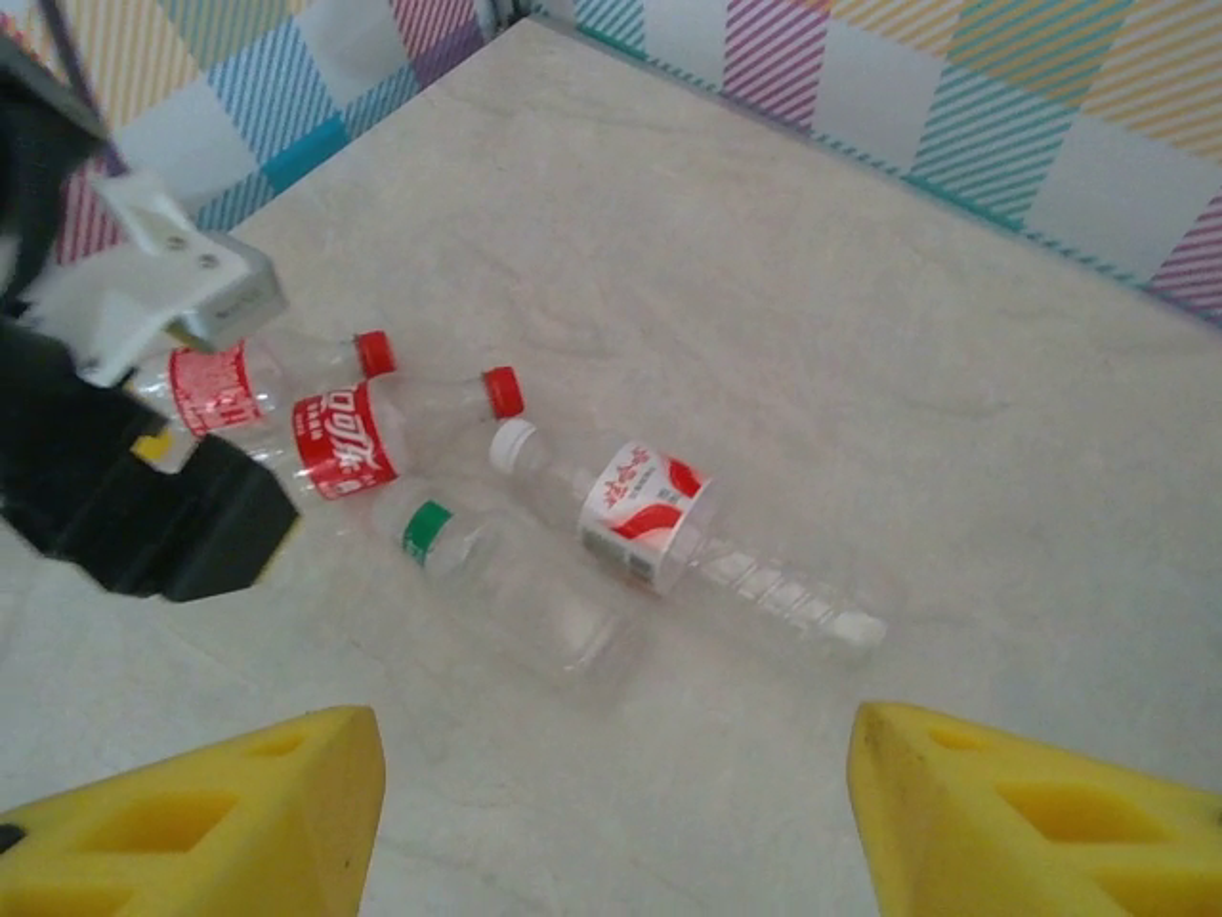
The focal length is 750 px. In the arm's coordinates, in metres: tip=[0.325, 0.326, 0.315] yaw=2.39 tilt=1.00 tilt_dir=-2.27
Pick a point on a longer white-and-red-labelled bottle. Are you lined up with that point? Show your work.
Longer white-and-red-labelled bottle: at (650, 512)
Where the gripper would land if it went straight down: (660, 865)
Error right in the picture ≈ 0.002 m
Error up in the picture ≈ 0.149 m
Picture right, in the arm's axes = (cos(yaw), sin(yaw)) = (cos(2.39), sin(2.39)) = (-0.731, 0.683)
Picture up, in the arm's axes = (-sin(yaw), cos(yaw)) = (-0.683, -0.731)
Move = error right × picture right + error up × picture up = 0.002 × (-0.731, 0.683) + 0.149 × (-0.683, -0.731) = (-0.103, -0.108) m
Target = tip + move = (0.325, 0.326) + (-0.103, -0.108) = (0.222, 0.218) m
Length of the move = √((-0.103)² + (-0.108)²) = 0.149 m
Lined up (within 0.02 m)? 0.149 ≥ 0.02, so no
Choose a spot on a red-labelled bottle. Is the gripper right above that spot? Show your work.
Red-labelled bottle: at (209, 390)
Where the gripper would land if it went straight down: (660, 865)
Error right in the picture ≈ -0.258 m
Error up in the picture ≈ 0.249 m
Picture right, in the arm's axes = (cos(yaw), sin(yaw)) = (cos(2.39), sin(2.39)) = (-0.731, 0.683)
Picture up, in the arm's axes = (-sin(yaw), cos(yaw)) = (-0.683, -0.731)
Move = error right × picture right + error up × picture up = -0.258 × (-0.731, 0.683) + 0.249 × (-0.683, -0.731) = (0.019, -0.358) m
Target = tip + move = (0.325, 0.326) + (0.019, -0.358) = (0.344, -0.032) m
Length of the move = √(0.019² + (-0.358)²) = 0.359 m
Lined up (within 0.02 m)? 0.359 ≥ 0.02, so no
